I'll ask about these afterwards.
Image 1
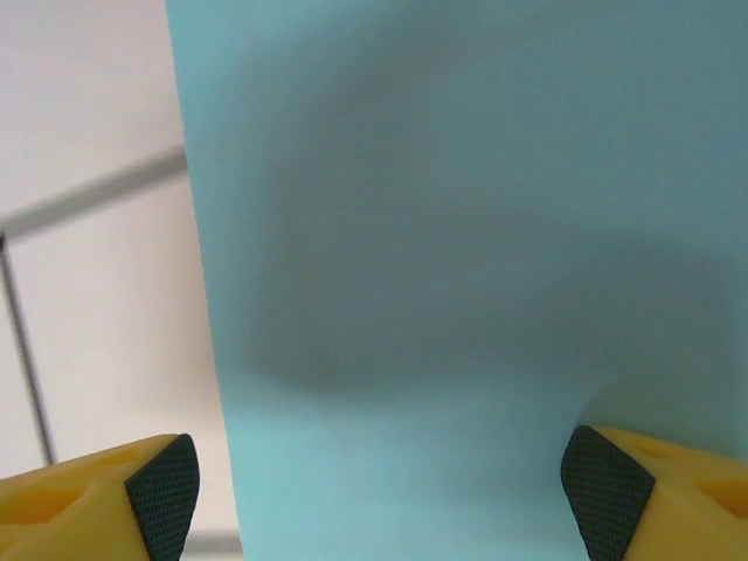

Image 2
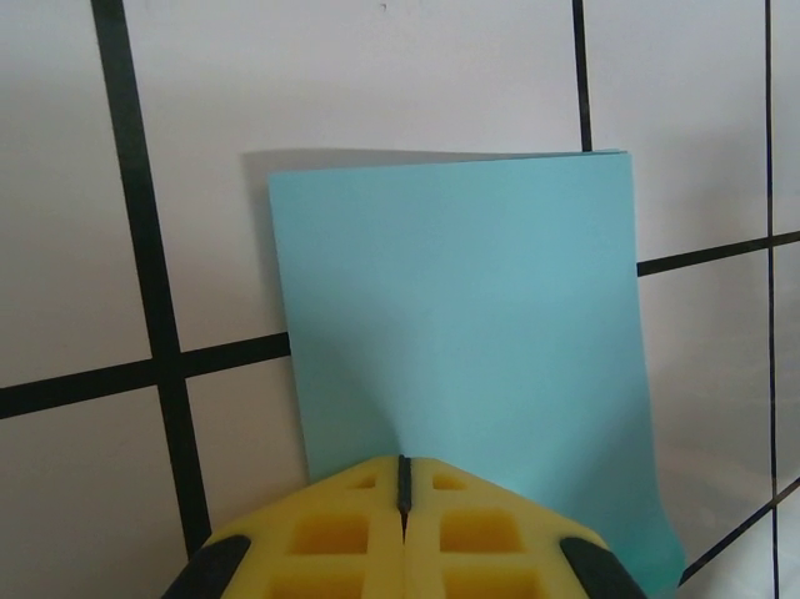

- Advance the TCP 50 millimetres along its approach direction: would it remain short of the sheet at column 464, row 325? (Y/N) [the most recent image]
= N.
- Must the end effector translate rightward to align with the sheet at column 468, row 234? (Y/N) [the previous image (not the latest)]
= Y.
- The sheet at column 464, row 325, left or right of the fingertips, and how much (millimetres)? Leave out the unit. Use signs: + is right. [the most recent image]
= 12
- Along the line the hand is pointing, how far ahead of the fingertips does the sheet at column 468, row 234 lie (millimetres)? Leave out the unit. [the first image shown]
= 22
